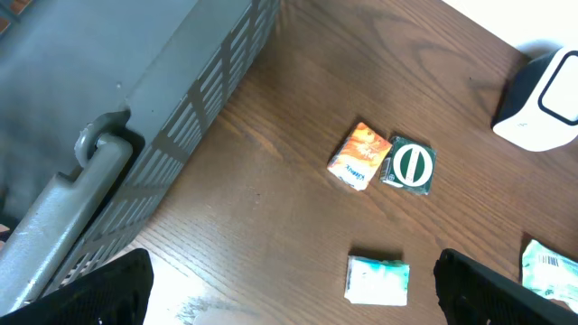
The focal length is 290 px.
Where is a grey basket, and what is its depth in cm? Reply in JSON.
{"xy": [177, 89], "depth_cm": 17.6}
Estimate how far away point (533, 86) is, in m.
0.393
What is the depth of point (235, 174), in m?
0.373
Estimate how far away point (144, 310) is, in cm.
9.5
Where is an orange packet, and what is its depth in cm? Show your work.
Pixel: (356, 162)
Edges: (343, 181), (377, 134)
Apparent span = sqrt((377 - 343)**2 + (181 - 134)**2) = 58 px
Real span ~ 7.5 cm
Depth = focal length * real span / apparent span = 290 * 7.5 / 58 = 37.5 cm
